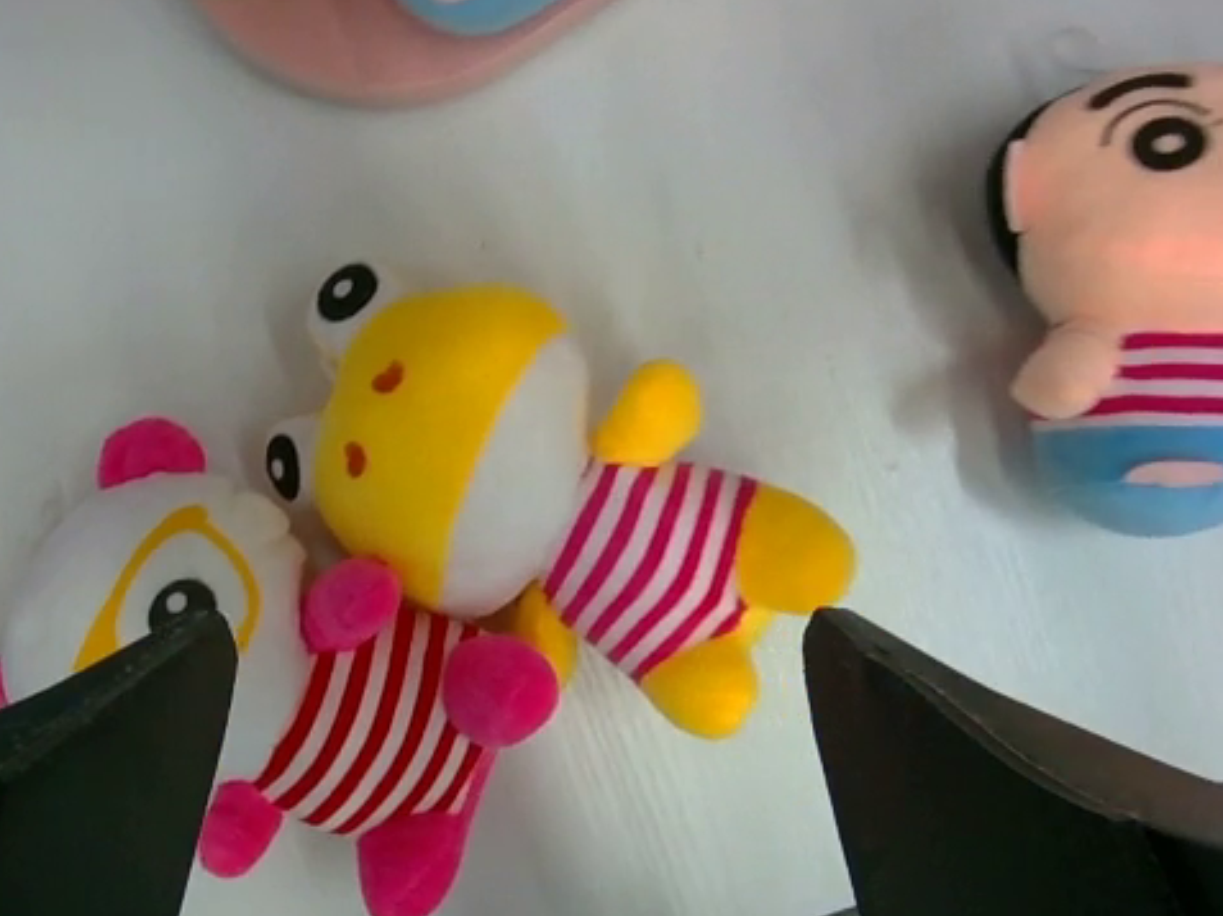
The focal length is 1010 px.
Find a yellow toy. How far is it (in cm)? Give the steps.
Pixel: (452, 463)
Opposite edges: (331, 372), (794, 612)
Apparent size = sqrt((794 - 331)^2 + (612 - 372)^2) = 522 px
Real size: about 17.4 cm
Distance = focal length * real size / apparent size = 1010 * 17.4 / 522 = 33.7 cm
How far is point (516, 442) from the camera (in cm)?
32.0
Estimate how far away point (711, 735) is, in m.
0.34
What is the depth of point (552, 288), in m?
0.40
